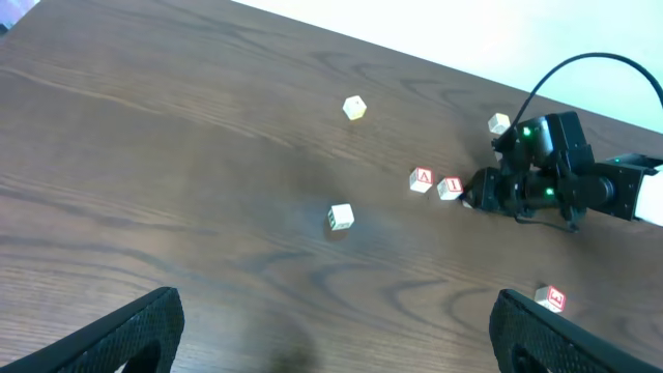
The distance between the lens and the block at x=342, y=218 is 20.1in.
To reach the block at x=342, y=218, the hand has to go right.
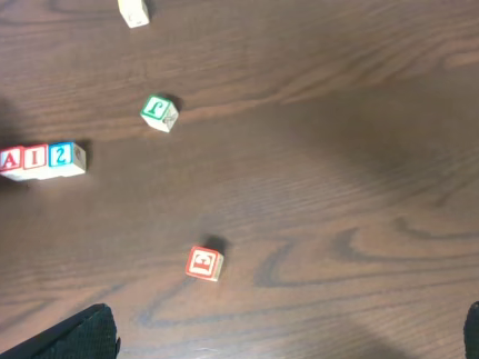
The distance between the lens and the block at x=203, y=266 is 15.2in.
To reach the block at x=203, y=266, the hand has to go left.
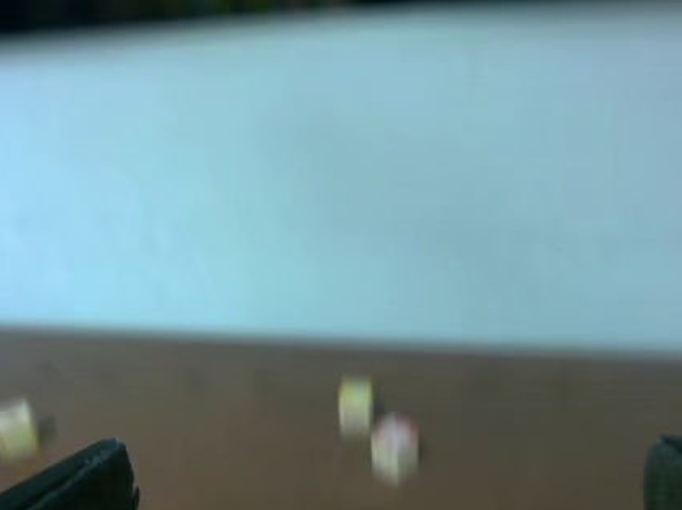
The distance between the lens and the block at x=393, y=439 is 17.6in.
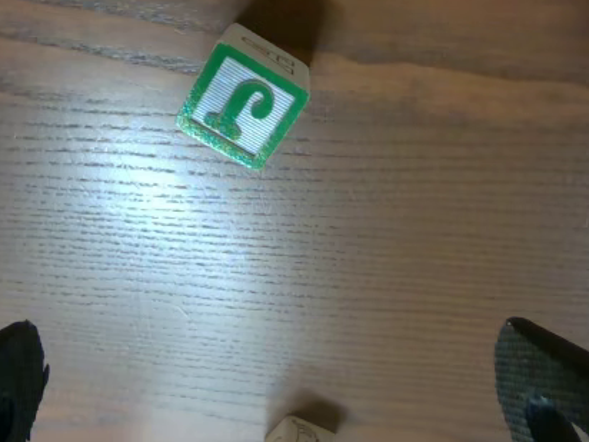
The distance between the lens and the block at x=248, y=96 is 5.1in.
